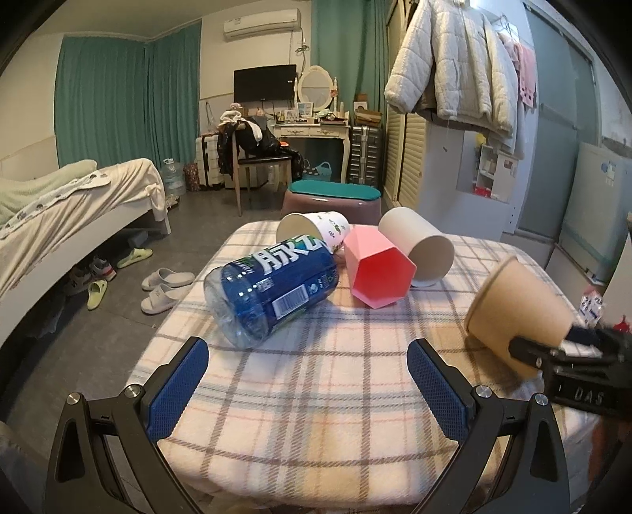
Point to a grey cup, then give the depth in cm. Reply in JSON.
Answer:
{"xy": [422, 245], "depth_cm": 24.1}

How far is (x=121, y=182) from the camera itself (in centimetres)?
102.9

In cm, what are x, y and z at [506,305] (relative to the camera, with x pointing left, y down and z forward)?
(-15.5, 2.6, 14.0)

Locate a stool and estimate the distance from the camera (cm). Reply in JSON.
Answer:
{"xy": [331, 197], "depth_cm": 72.4}

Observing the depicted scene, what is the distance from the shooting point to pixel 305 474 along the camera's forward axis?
0.111m

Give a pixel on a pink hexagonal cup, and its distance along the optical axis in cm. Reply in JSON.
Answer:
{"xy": [379, 272], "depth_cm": 22.3}

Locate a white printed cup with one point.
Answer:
(316, 229)

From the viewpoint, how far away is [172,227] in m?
1.704

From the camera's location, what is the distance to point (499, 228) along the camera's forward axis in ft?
3.615

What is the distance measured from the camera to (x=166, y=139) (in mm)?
2633

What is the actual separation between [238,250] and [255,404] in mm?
231

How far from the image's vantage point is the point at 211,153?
7.530ft

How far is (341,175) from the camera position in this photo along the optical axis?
2289 millimetres

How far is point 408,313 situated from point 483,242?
29.7 cm

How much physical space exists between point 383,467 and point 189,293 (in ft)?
0.831

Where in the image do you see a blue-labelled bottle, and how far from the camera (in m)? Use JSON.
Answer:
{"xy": [273, 285], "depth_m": 0.180}

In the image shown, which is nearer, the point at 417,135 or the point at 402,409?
the point at 402,409

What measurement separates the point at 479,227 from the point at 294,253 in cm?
137.9

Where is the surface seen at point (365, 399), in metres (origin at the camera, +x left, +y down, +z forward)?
(-0.043, 0.094, 0.158)

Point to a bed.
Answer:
(66, 206)

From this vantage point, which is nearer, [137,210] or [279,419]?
[279,419]

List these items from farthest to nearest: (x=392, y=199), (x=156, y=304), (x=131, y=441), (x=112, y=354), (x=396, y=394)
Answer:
1. (x=392, y=199)
2. (x=156, y=304)
3. (x=112, y=354)
4. (x=396, y=394)
5. (x=131, y=441)

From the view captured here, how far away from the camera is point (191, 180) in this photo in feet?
8.274
